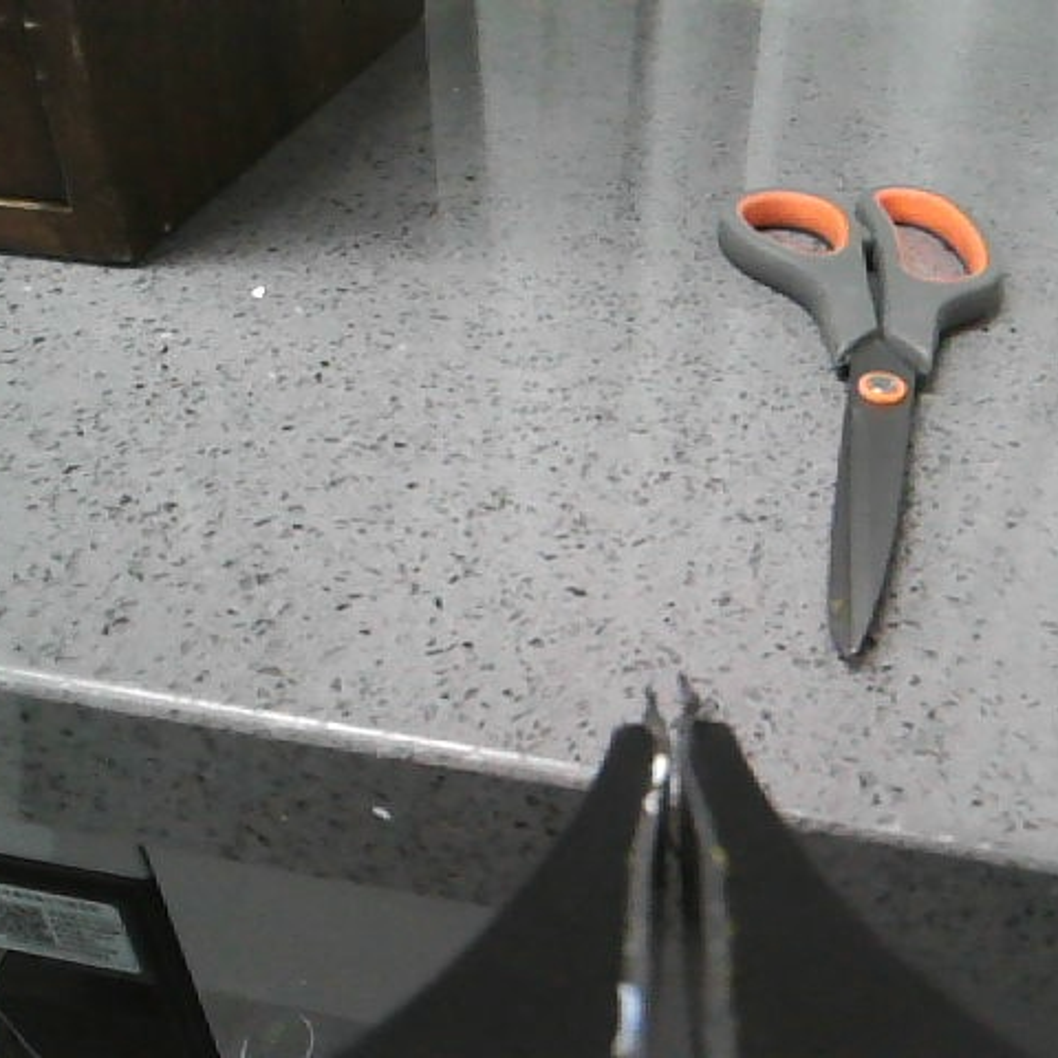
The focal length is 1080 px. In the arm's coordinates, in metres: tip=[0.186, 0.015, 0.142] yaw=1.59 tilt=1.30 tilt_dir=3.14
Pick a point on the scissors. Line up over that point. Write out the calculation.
Scissors: pixel (869, 430)
Where the gripper would land: (672, 996)
Error right in the image ≈ 0.043 m
Error up in the image ≈ 0.124 m
Image right, in the arm's axes = (cos(yaw), sin(yaw)) = (cos(1.59), sin(1.59)) = (-0.019, 1.000)
Image up, in the arm's axes = (-sin(yaw), cos(yaw)) = (-1.000, -0.019)
Move = error right × image right + error up × image up = 0.043 × (-0.019, 1.000) + 0.124 × (-1.000, -0.019) = (-0.125, 0.041) m
New position = tip + move = (0.186, 0.015) + (-0.125, 0.041) = (0.061, 0.056) m
Length of the move = √((-0.125)² + 0.041²) = 0.132 m
Lined up to begin with (within 0.02 m)? 0.132 ≥ 0.02, so no
